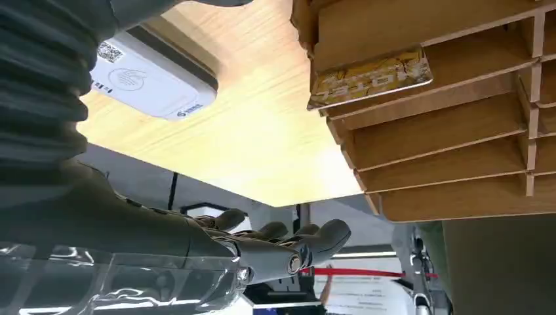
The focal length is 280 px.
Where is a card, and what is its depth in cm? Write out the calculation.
Pixel: (370, 77)
Opposite edges: (310, 91), (429, 63)
Size in pixels = √((429 − 310)² + (91 − 63)²) = 122 px
Actual size ≈ 5.5 cm
Depth = focal length × actual size / size in pixels = 280 × 5.5 / 122 = 12.6 cm
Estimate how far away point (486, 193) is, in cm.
20.0
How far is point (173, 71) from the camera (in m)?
0.24
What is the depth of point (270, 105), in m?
0.33
